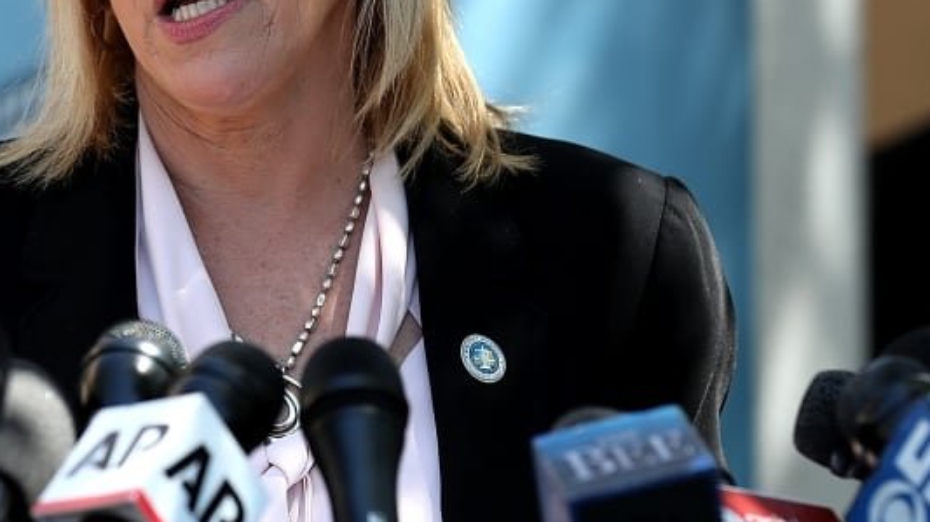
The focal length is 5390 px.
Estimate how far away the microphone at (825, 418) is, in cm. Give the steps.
Opposite edges: (827, 369), (837, 476)
Actual span across the line of sight ≈ 9.8 cm
Span in the image = sqrt((837 - 827)^2 + (476 - 369)^2) = 107 px
Distance = focal length * actual span / span in the image = 5390 * 9.8 / 107 = 493.7 cm
